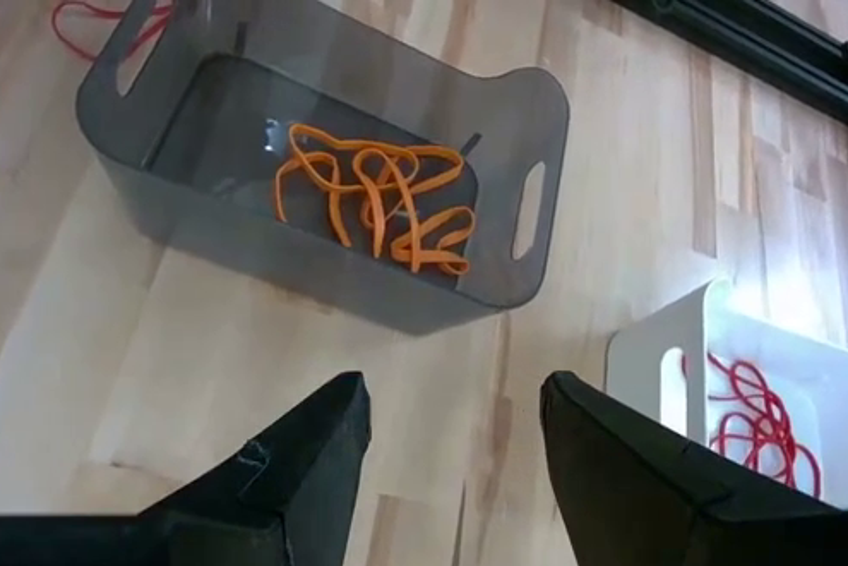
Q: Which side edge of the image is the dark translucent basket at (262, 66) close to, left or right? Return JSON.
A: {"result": "left"}
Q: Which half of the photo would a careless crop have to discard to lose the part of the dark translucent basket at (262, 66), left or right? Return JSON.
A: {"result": "left"}
